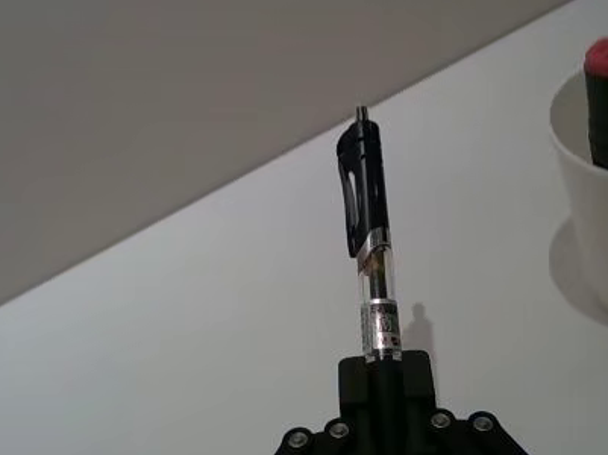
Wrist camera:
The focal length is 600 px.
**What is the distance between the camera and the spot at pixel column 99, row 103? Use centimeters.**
Its depth is about 39.7 cm.

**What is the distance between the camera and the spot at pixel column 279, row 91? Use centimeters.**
Its depth is about 44.6 cm.

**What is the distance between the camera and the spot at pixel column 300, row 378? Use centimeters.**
Its depth is about 28.1 cm.

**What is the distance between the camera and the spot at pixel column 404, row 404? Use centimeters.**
Its depth is about 15.8 cm.

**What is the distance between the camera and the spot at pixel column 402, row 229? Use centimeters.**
Its depth is about 31.7 cm.

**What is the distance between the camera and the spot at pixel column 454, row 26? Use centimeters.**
Its depth is about 47.4 cm.

